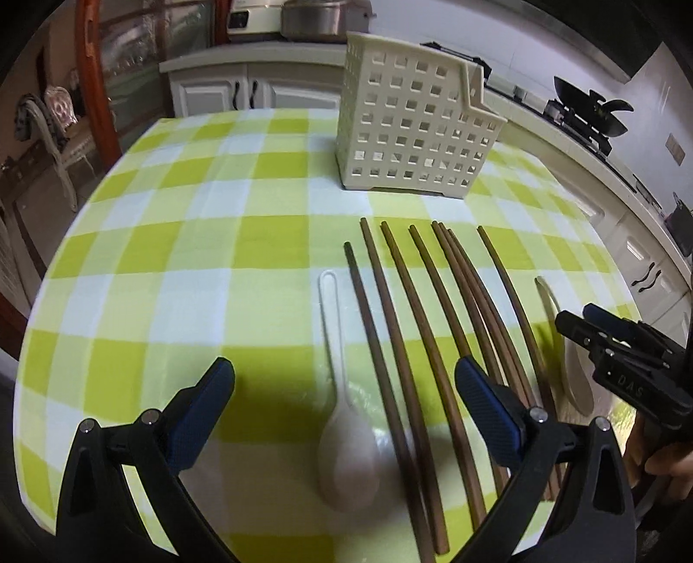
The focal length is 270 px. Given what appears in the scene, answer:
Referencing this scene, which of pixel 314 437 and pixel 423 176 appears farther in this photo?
pixel 423 176

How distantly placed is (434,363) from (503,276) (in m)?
0.115

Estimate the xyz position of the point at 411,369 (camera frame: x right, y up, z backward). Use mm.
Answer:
(41, -52, -155)

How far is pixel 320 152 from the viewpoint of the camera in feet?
0.938

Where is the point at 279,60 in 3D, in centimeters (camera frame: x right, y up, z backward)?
(-16.4, 55.5, -47.3)

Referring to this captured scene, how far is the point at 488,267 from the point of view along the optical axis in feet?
0.705

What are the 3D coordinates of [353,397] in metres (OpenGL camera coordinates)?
(0.005, -0.064, -0.142)

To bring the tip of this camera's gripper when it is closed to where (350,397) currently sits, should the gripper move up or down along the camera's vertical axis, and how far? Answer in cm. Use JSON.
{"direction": "down", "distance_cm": 2.9}

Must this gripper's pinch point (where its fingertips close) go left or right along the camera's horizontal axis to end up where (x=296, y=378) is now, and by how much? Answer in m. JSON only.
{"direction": "left", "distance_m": 0.028}

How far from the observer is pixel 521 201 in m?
0.301

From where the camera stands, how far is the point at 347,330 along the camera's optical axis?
165mm

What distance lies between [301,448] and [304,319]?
7.9 centimetres

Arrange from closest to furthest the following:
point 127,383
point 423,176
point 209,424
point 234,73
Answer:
point 209,424 → point 127,383 → point 423,176 → point 234,73

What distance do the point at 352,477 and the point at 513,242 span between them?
0.868ft

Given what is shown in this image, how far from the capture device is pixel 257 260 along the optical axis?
187 millimetres

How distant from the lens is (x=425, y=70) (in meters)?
0.147

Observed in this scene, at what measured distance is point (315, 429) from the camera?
0.130 metres

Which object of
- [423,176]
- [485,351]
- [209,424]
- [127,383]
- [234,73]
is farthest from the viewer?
[234,73]

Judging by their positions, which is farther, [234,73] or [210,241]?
[234,73]

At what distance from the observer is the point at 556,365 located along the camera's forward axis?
0.546 feet

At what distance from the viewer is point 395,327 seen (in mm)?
168

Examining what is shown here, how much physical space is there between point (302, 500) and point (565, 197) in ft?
1.935

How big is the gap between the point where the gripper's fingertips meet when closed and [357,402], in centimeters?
3.4

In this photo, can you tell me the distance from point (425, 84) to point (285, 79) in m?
0.580

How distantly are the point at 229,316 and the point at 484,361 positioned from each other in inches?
6.86

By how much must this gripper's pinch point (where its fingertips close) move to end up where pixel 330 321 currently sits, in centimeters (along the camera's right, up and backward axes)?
(-0.9, 1.2, -3.7)

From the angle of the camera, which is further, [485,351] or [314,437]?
[485,351]
